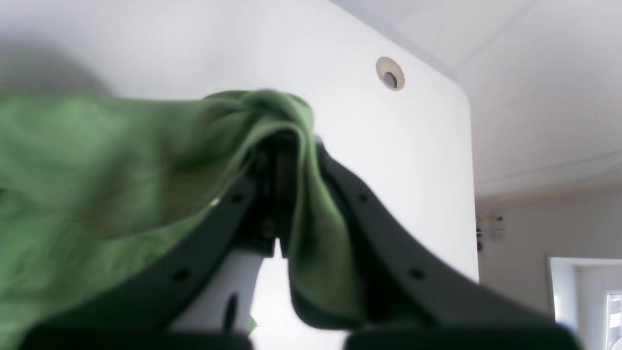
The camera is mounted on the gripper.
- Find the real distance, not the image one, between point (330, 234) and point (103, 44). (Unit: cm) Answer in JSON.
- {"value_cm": 32}
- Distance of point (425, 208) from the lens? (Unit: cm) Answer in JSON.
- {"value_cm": 47}
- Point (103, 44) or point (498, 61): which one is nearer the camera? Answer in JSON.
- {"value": "point (103, 44)"}
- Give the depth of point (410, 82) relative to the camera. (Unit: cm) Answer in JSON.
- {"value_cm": 53}
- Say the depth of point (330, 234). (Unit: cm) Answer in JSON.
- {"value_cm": 8}
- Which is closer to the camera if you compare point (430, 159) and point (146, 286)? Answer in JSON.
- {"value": "point (146, 286)"}
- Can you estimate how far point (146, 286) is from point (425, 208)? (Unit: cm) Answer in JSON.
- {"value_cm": 46}
